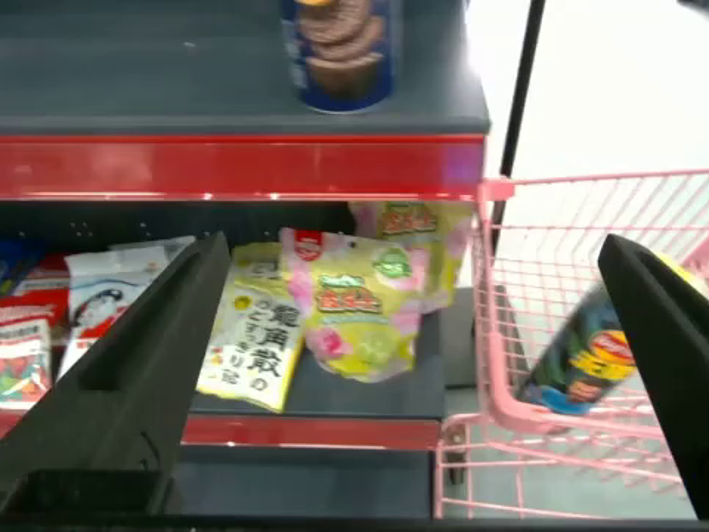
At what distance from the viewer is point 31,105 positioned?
0.328 meters

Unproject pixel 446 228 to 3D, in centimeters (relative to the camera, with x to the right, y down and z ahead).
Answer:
(12.1, -4.9, 63.1)

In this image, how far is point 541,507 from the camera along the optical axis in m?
1.021

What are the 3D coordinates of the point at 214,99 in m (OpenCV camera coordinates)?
(-0.091, -0.108, 0.319)

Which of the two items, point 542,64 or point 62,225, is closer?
point 62,225

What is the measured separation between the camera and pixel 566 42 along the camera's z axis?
7.814ft

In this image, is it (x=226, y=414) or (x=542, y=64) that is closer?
(x=226, y=414)

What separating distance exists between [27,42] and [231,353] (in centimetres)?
39.9

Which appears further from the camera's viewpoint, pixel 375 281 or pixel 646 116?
pixel 646 116

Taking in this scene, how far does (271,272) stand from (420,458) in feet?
1.628

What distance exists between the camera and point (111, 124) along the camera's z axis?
30.6 centimetres

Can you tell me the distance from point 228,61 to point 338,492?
81.1 centimetres

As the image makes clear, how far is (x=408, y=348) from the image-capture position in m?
0.610

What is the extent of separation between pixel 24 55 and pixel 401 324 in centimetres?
43.0

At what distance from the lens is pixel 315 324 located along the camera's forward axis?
59.3 cm

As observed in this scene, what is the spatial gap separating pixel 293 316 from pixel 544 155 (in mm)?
1516

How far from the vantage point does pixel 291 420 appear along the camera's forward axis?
61.0 centimetres

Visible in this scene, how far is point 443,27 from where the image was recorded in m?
0.369

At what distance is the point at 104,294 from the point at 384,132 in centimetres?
56.3

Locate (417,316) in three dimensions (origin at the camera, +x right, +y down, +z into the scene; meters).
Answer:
(0.073, 0.060, 0.563)

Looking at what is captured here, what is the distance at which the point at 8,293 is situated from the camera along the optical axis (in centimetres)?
75.2

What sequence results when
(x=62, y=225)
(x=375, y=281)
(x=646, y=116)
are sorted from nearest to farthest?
(x=375, y=281), (x=62, y=225), (x=646, y=116)

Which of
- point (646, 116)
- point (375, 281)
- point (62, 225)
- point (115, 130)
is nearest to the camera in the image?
point (115, 130)
